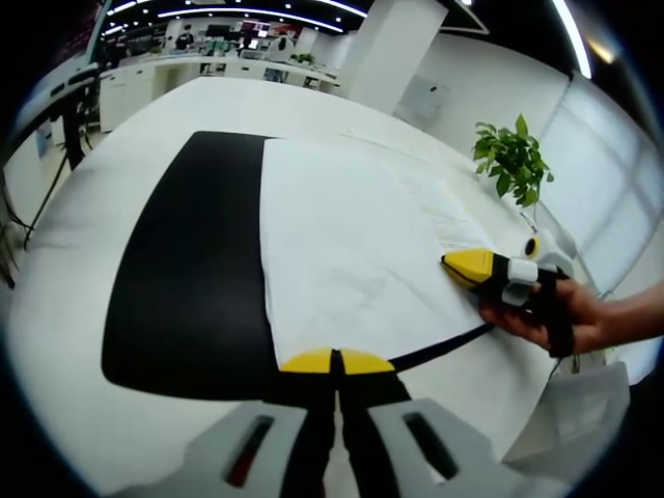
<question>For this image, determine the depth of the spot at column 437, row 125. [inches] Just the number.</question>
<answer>98.5</answer>
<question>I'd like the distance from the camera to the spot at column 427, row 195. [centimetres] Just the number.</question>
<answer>32.8</answer>
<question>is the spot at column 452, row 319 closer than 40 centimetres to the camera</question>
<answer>Yes</answer>
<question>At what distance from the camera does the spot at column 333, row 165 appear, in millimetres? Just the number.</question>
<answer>280</answer>
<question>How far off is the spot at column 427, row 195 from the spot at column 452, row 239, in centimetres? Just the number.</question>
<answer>10.0</answer>
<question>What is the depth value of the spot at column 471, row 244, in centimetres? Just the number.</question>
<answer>27.6</answer>
